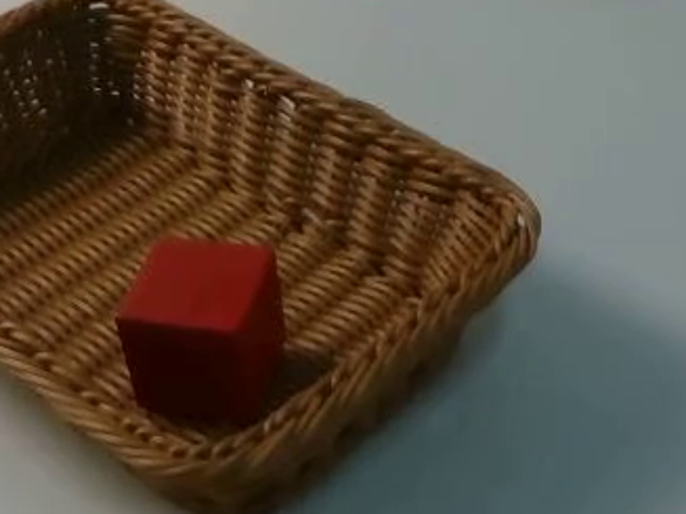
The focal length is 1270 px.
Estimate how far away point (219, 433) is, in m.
0.511
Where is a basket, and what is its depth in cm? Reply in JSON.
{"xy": [340, 122], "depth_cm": 55.1}
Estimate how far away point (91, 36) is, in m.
0.631
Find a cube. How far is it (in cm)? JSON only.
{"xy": [202, 328], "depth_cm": 47.2}
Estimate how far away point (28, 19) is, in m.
0.609
